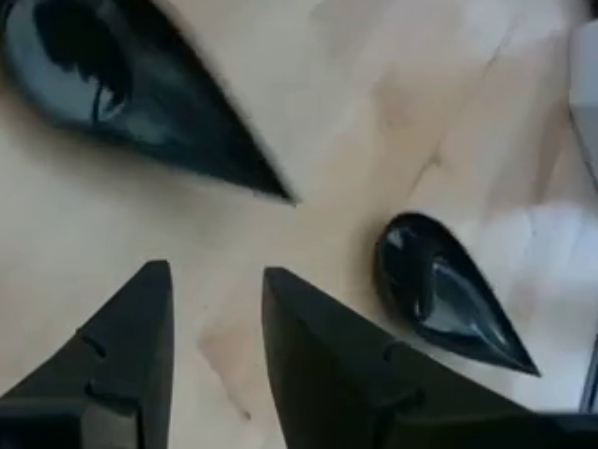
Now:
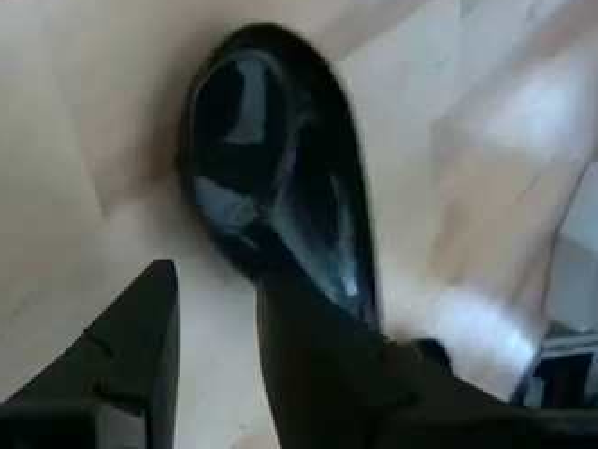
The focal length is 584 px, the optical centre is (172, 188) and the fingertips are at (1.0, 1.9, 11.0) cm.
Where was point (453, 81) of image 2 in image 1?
out of view
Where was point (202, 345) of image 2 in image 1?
[111, 229]
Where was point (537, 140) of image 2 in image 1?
[477, 20]
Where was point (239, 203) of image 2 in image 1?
[93, 103]
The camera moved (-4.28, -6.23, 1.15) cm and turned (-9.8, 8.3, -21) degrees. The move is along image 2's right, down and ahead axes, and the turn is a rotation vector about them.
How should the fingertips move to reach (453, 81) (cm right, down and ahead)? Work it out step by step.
Same point in image 1: out of view, so can't triangulate
Estimated depth ≈ 20.7 cm
Right of the camera = (x - centre x) × depth / focal length = (453 - 172) × 20.7 / 584 = 10.0 cm
Down from the camera = (y - centre y) × depth / focal length = (81 - 188) × 20.7 / 584 = -3.8 cm
From the fingertips = (right, down, depth) - fingertips = (10.0, -3.8, 20.7) - (1.0, 1.9, 11.0) = (9.0, -5.7, 9.7) cm
Is that point where the fingertips would close? no
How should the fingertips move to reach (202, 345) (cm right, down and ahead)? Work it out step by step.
Same point in image 1: (111, 229)
Lens distortion: small
With the camera's turn undone = (111, 229) rotated by (9.8, -8.3, 21) degrees = (32, 89)
Disparity in y = 89 - 345 = -256 px
Pixels from centre = 89 - 188 = -99 px
Depth = (focal length × move down - pixels from centre × move ahead) / disparity = (584 × (-6.23) - (-99) × 1.15) / (-256) = (-3638.32 - (-113.85)) / (-256) = -3524.47 / (-256) = 13.8 cm
Right of the camera = (x - centre x) × depth / focal length = (202 - 172) × 13.8 / 584 = 0.7 cm
Down from the camera = (y - centre y) × depth / focal length = (345 - 188) × 13.8 / 584 = 3.7 cm
From the fingertips = (right, down, depth) - fingertips = (0.7, 3.7, 13.8) - (1.0, 1.9, 11.0) = (-0.3, 1.8, 2.8) cm
Is that point where the fingertips would close? no
